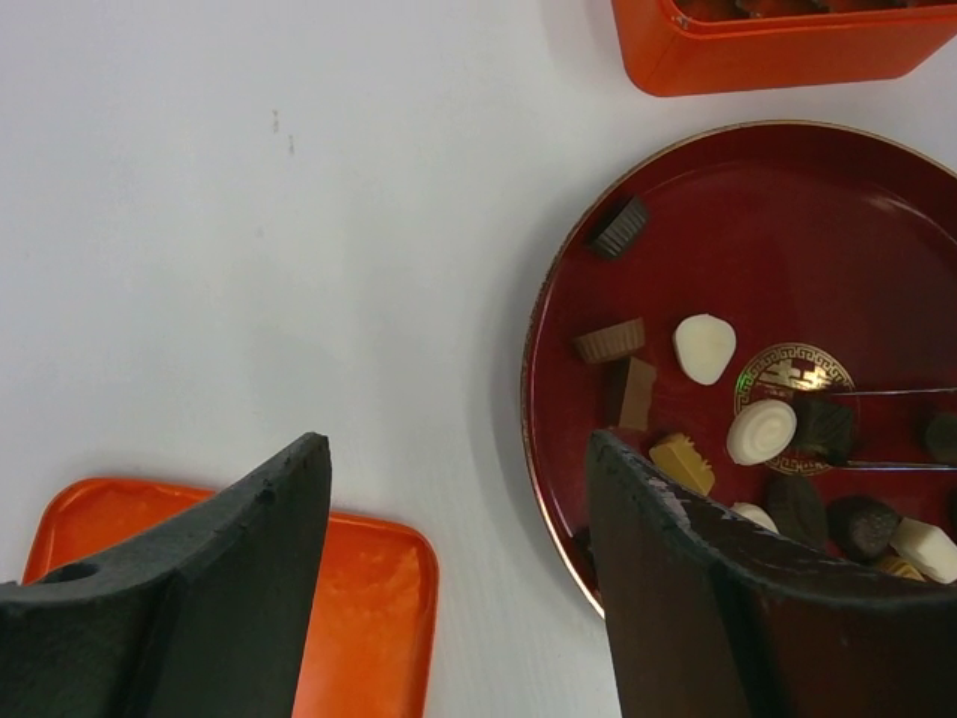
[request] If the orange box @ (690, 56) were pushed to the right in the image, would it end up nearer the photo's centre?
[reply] No.
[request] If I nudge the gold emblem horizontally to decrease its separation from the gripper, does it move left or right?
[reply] Left.
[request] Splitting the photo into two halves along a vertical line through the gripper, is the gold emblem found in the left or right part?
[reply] Right.
